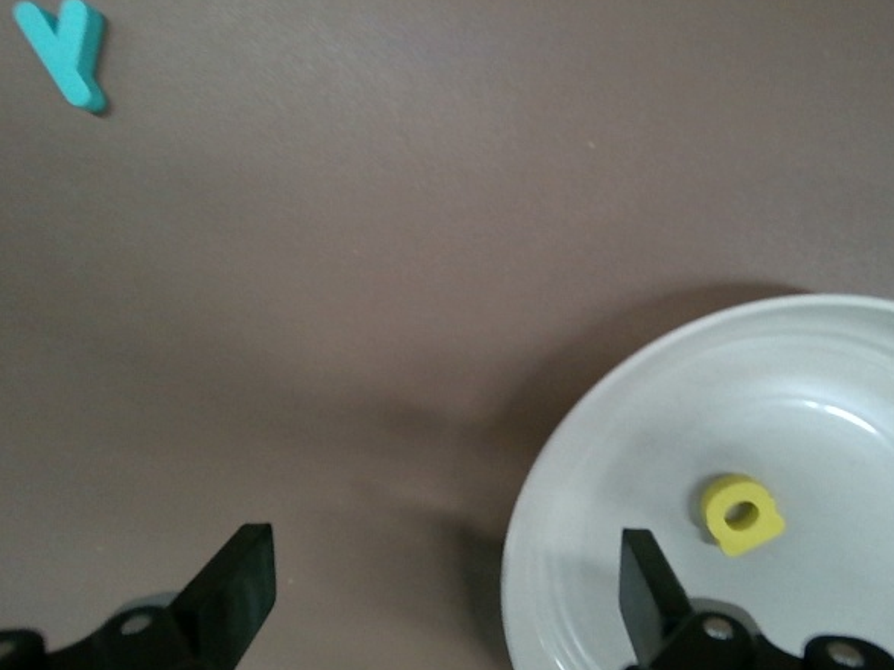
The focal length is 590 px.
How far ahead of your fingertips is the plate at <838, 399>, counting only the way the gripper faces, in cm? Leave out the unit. 4.3
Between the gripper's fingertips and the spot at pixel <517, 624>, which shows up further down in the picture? the spot at pixel <517, 624>
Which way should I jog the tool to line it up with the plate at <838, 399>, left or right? right
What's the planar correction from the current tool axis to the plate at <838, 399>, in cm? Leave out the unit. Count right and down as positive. (13.3, -2.9)
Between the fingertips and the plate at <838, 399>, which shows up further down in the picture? the fingertips
